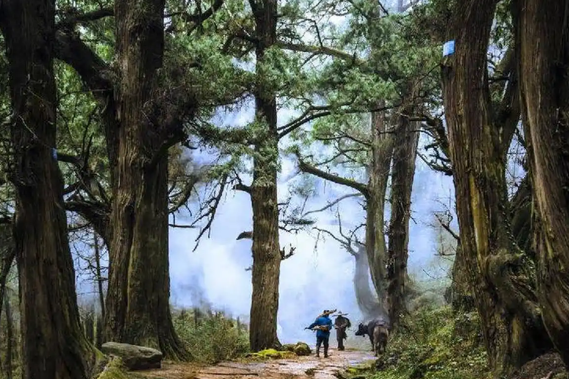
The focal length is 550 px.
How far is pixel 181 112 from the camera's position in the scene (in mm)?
8470

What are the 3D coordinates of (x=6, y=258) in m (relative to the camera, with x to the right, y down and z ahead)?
(-5.55, 1.38, 10.96)

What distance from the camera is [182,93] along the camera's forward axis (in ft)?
27.5

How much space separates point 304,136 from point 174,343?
33.9 ft

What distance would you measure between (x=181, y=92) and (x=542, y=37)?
5.51 meters

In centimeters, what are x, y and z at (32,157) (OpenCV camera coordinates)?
(-291, -37, 634)

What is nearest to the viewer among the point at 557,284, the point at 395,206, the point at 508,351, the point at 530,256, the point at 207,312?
the point at 557,284

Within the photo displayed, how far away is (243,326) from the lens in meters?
27.2

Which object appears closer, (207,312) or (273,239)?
(273,239)

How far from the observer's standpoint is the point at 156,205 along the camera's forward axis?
372 inches

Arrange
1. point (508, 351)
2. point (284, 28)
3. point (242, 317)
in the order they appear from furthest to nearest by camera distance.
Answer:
point (242, 317) > point (284, 28) > point (508, 351)

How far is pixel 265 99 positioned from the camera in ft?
38.9

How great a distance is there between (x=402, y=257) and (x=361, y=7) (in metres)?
5.73

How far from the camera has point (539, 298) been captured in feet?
12.8

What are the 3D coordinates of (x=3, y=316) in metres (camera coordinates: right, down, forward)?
(-12.22, 5.52, 23.87)

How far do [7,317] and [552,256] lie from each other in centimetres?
1979

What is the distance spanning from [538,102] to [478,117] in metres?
1.35

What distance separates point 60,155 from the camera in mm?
11129

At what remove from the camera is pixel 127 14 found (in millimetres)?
9514

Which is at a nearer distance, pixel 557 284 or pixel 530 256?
pixel 557 284

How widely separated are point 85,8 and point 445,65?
876 centimetres

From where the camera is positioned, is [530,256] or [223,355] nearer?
[530,256]

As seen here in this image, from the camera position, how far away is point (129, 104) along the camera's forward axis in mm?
9300
